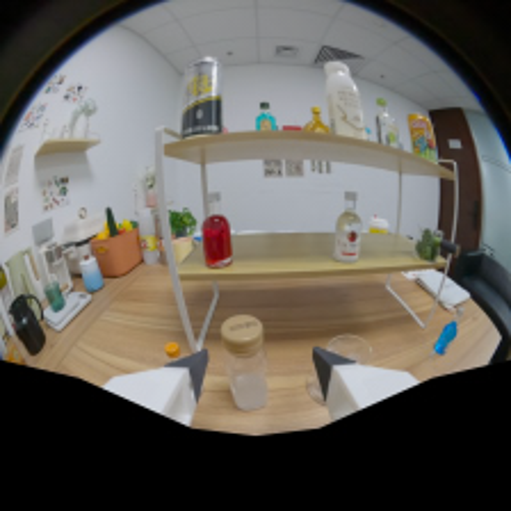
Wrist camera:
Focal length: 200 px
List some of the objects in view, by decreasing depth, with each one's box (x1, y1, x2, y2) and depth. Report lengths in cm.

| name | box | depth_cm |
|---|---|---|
| white plastic bottle | [139, 208, 160, 265] | 65.9 |
| orange basket | [91, 228, 141, 276] | 57.3 |
| two-tier wooden shelf rack | [155, 128, 459, 351] | 29.8 |
| small yellow bottle | [303, 107, 331, 173] | 28.9 |
| small blue bottle | [256, 103, 278, 130] | 28.7 |
| red liquid bottle | [203, 194, 233, 269] | 25.7 |
| clear glass liquor bottle | [333, 192, 363, 262] | 24.4 |
| clear drinking glass | [306, 333, 372, 404] | 23.7 |
| orange bottle cap | [164, 342, 180, 358] | 20.0 |
| glass jar with lid | [221, 315, 267, 411] | 15.7 |

